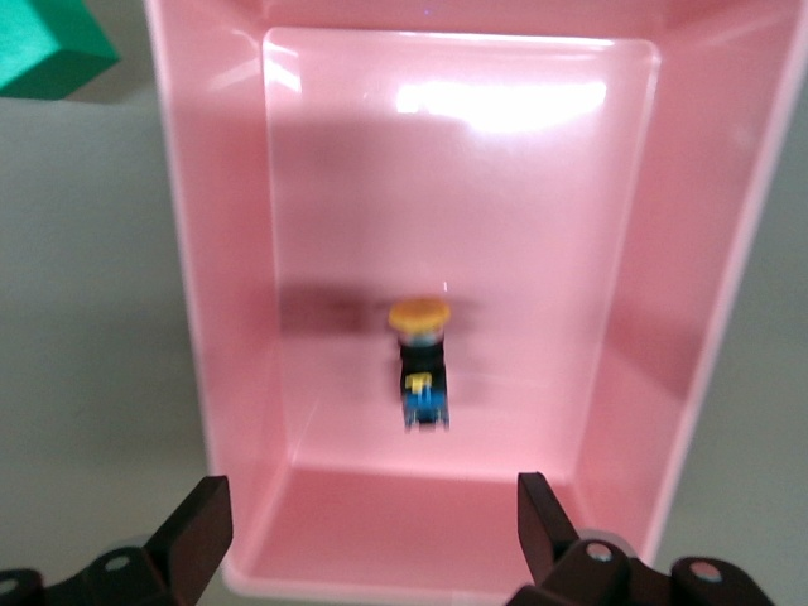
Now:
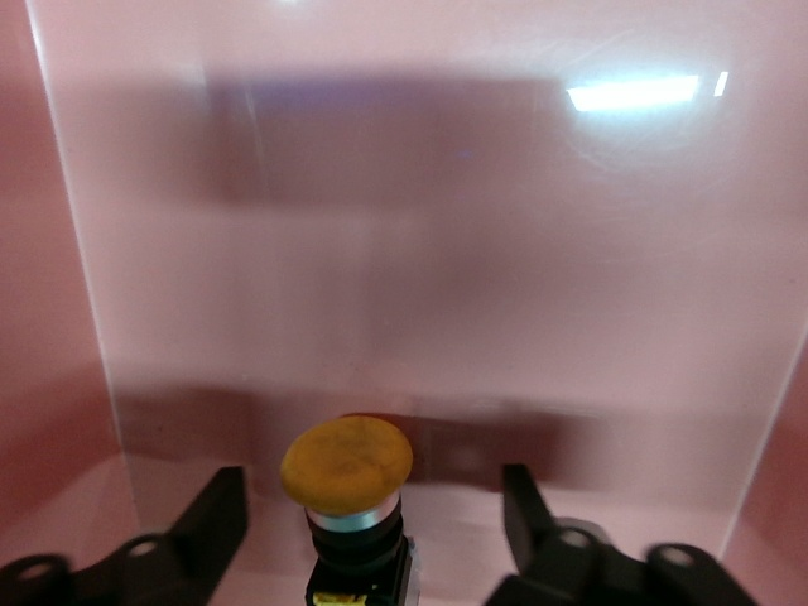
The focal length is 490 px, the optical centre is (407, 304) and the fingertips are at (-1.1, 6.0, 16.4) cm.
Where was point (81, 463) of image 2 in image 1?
[268, 336]
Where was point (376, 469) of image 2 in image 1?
[434, 313]
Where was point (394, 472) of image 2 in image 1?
[442, 320]
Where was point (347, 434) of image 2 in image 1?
[417, 302]
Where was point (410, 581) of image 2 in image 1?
[445, 389]
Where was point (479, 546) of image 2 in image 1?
[478, 371]
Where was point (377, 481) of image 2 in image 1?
[435, 318]
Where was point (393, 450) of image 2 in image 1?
[440, 307]
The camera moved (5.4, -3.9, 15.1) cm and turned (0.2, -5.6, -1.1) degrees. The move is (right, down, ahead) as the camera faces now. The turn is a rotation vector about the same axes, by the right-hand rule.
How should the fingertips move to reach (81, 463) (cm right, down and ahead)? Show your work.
Same point in image 1: (268, 336)
Lens distortion: small
Without the rotation = (268, 336) rotated by (-0.2, 5.6, 1.1) degrees = (318, 335)
Disparity in x = 318 - 81 = 237 px
Pixels from centre = 318 - 407 = -89 px
Depth = (focal length · move right - pixels from centre · move ahead) / disparity = (490 · 5.4 - (-89) · 15.1) / 237 = (2646 - (-1343.9)) / 237 = 3989.9 / 237 = 16.8 cm
Right of the camera = (x - centre x) · depth / focal length = (81 - 407) · 16.8 / 490 = -11.2 cm
Down from the camera = (y - centre y) · depth / focal length = (463 - 304) · 16.8 / 490 = 5.5 cm
From the fingertips = (right, down, depth) - fingertips = (-11.2, 5.5, 16.8) - (-1.1, 6.0, 16.4) = (-10.1, -0.5, 0.4) cm
If I closed now, would that point be between the fingertips? no
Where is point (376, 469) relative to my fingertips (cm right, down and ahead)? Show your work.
Same point in image 1: (434, 313)
Lens distortion: small
Without the rotation = (434, 313) rotated by (-0.2, 5.6, 1.1) degrees = (482, 316)
Disparity in y = 316 - 469 = -153 px
Pixels from centre = 316 - 304 = 12 px
Depth = (focal length · move down - pixels from centre · move ahead) / disparity = (490 · (-3.9) - 12 · 15.1) / (-153) = (-1911 - 181.2) / (-153) = -2092.2 / (-153) = 13.7 cm
Right of the camera = (x - centre x) · depth / focal length = (376 - 407) · 13.7 / 490 = -0.9 cm
Down from the camera = (y - centre y) · depth / focal length = (469 - 304) · 13.7 / 490 = 4.6 cm
From the fingertips = (right, down, depth) - fingertips = (-0.9, 4.6, 13.7) - (-1.1, 6.0, 16.4) = (0.2, -1.4, -2.7) cm
If I closed now, would that point be between the fingertips? maybe
